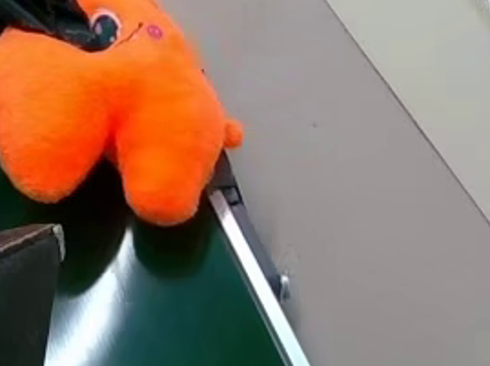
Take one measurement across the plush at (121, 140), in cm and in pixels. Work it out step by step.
True span ≈ 8.2 cm
Opposite edges: (44, 35), (181, 221)
Apparent span = √((181 - 44)² + (221 - 35)²) = 231 px
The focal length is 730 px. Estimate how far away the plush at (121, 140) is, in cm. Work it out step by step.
Distance from the camera = focal length × true span / apparent span = 730 × 8.2 / 231 = 25.9 cm
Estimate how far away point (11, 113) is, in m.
0.24
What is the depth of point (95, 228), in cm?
25.9
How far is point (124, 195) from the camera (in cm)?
26.9
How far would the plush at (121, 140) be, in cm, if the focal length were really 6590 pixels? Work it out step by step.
Distance from the camera = focal length × true span / apparent span = 6590 × 8.2 / 231 = 233.9 cm
